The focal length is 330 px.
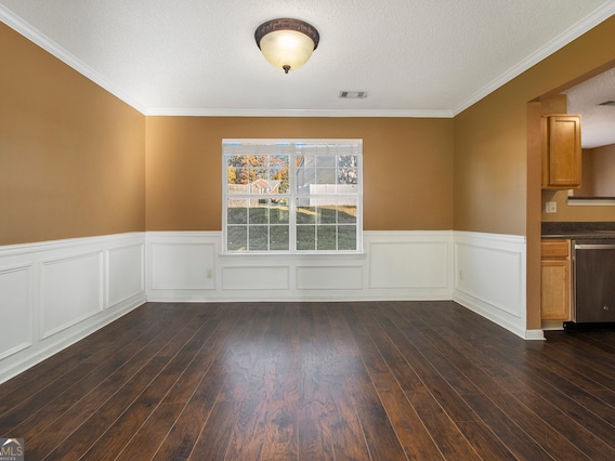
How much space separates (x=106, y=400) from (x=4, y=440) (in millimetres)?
483

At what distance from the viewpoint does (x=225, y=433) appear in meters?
1.75

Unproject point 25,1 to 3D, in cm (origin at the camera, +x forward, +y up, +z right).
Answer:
(222, 157, -193)

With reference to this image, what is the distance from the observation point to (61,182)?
290 cm

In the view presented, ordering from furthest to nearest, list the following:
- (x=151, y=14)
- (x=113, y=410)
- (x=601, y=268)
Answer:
(x=601, y=268) → (x=151, y=14) → (x=113, y=410)

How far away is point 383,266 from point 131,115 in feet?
12.5

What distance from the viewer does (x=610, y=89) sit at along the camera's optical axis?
149 inches

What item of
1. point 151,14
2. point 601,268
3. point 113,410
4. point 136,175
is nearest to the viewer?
point 113,410

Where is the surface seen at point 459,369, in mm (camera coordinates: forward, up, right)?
(2518, -1056, 1154)

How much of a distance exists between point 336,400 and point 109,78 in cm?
376

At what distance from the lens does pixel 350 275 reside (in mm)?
4569

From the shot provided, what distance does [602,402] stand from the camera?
208cm

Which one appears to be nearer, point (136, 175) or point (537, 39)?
point (537, 39)

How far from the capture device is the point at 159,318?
375cm

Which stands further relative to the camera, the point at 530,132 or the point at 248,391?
the point at 530,132

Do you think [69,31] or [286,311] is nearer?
[69,31]

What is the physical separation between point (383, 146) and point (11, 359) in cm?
445

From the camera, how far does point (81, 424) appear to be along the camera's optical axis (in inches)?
71.3

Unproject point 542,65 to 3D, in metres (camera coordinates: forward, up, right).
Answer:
(2.98, 1.48, 2.10)

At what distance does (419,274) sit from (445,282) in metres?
0.38

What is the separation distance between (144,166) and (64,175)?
1.52 m

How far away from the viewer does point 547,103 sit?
343 centimetres

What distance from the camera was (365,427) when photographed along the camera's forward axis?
181 cm
